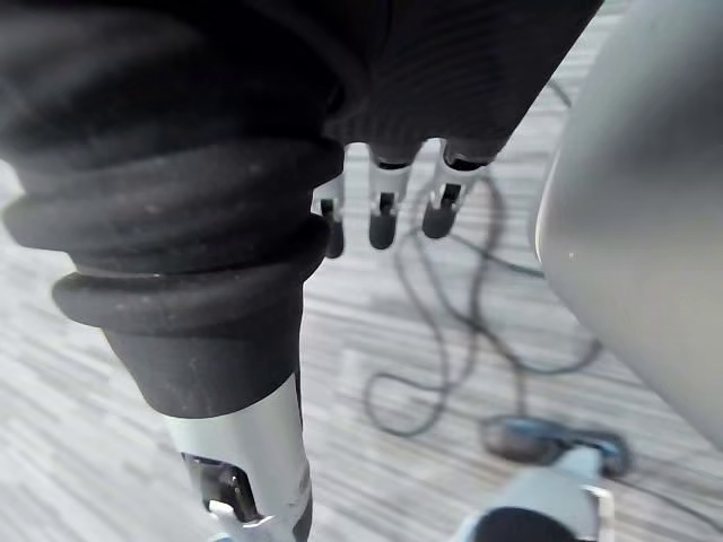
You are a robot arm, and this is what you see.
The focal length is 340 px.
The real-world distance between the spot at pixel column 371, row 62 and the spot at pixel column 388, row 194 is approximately 10.0 cm.
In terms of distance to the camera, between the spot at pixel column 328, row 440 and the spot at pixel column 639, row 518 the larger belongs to the spot at pixel column 328, row 440.
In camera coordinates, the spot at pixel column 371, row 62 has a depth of 6.0 cm.
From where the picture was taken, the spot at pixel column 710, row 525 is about 43.3 cm away.
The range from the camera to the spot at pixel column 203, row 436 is 7.0 cm.
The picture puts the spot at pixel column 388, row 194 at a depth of 15.9 cm.
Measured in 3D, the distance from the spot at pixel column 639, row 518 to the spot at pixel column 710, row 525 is 8.2 cm.
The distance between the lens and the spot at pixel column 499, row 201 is 57.9 cm.
